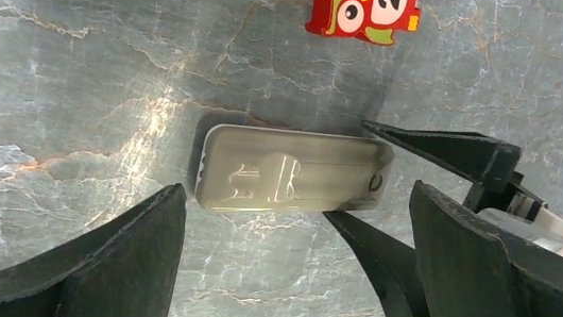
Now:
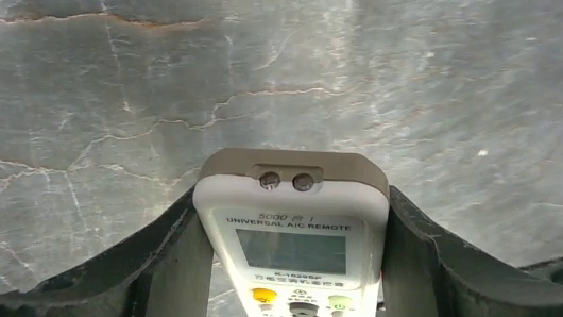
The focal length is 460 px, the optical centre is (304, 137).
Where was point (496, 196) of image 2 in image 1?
hidden
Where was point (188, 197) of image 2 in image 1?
on the gripper
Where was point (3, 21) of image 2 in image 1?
[200, 105]
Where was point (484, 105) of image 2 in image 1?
hidden
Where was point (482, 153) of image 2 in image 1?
hidden
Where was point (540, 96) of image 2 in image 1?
hidden
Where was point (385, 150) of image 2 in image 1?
hidden
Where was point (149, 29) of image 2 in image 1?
[264, 126]
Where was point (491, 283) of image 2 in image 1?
on the gripper
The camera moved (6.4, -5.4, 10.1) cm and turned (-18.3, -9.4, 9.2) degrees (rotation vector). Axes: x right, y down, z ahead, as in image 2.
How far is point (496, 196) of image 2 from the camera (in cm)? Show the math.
Same point in image 1: hidden, so can't triangulate
Estimated depth ≈ 31.9 cm
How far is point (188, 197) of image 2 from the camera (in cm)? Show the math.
Same point in image 1: it moves with the camera, so can't triangulate
Estimated depth ≈ 13.1 cm
